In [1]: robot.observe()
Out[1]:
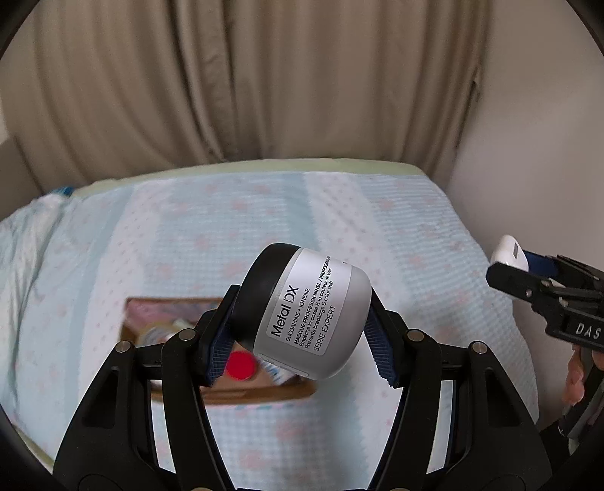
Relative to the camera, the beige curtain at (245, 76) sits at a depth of 57.4 centimeters.
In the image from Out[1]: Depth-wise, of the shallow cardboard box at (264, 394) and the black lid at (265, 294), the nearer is the black lid.
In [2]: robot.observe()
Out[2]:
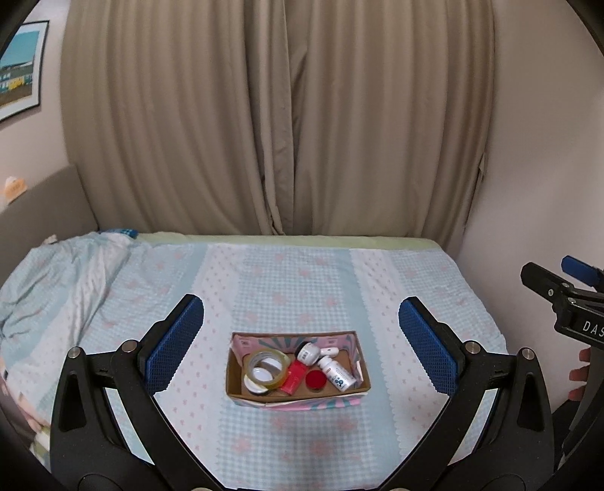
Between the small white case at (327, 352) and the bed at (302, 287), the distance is 29.7 centimeters.
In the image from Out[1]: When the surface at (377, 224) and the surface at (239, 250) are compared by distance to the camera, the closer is the surface at (239, 250).
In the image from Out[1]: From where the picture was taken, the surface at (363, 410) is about 30.6 centimeters away.
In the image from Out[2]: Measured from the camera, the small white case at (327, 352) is 54.1 centimeters away.
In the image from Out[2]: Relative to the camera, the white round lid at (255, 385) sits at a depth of 45.1 centimeters.
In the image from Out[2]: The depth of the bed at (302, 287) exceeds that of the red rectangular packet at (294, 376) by 31.5 centimeters.
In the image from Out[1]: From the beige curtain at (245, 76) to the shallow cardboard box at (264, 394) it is 79.2 centimeters.
